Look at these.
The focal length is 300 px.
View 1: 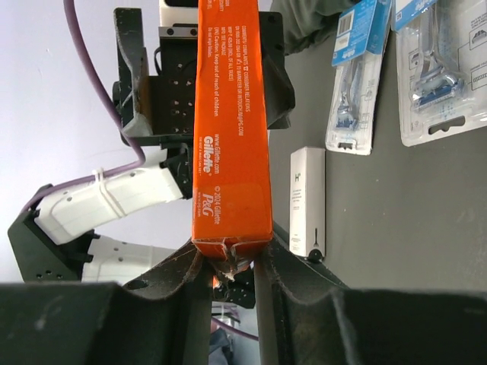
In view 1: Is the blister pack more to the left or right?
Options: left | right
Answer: right
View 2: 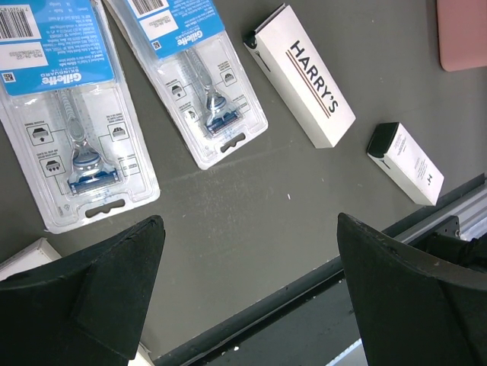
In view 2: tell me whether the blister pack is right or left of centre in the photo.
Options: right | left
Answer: left
